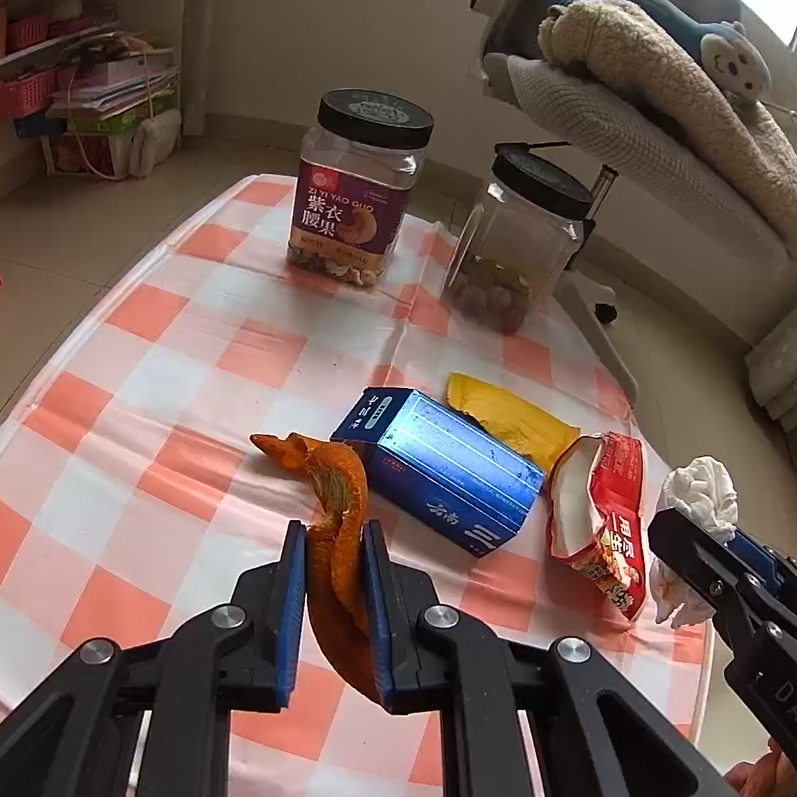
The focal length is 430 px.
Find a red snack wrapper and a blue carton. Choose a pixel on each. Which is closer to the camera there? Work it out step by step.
Red snack wrapper: pixel (593, 533), depth ≈ 22.8 cm
Blue carton: pixel (426, 457), depth ≈ 26.0 cm
Depths: 22.8 < 26.0
Closer: red snack wrapper
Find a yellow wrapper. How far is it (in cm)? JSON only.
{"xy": [527, 429], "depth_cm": 31.0}
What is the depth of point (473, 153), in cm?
97.3
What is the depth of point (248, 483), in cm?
27.3
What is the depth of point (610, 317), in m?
0.89
